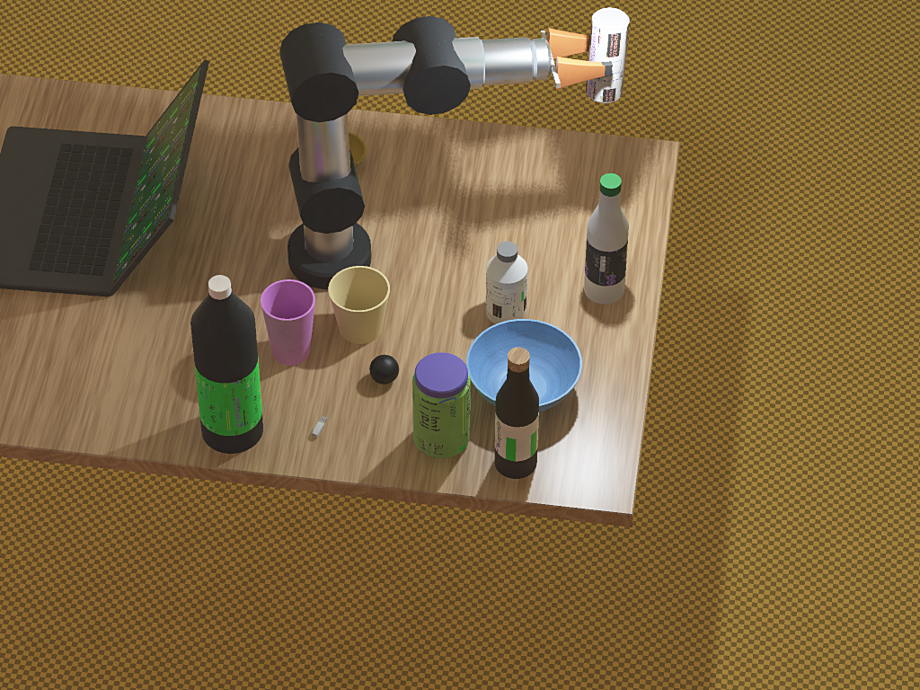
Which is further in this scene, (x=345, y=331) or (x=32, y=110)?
(x=32, y=110)

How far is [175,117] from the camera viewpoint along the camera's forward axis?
4.430m

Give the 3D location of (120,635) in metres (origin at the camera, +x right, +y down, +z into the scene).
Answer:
(-0.556, 0.477, 4.841)

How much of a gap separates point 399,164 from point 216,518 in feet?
2.630

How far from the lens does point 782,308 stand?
17.424 ft

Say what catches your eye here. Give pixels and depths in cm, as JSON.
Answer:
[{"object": "bottle", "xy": [226, 370], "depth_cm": 402.7}]

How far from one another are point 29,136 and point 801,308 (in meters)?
1.508

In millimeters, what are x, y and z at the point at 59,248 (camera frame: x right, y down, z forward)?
(-597, -144, 4402)

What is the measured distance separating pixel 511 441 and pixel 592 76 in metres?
0.534

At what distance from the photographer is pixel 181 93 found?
446.2 cm

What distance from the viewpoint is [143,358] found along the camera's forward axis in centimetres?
427.8

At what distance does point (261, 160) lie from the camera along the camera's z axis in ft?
14.895

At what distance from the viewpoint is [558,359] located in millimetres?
4251

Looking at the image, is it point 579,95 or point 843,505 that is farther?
point 579,95

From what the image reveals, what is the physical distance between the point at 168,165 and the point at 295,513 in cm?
87.5

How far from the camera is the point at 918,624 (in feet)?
15.945

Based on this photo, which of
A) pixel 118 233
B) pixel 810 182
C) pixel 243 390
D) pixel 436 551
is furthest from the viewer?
pixel 810 182

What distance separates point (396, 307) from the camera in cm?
434.4
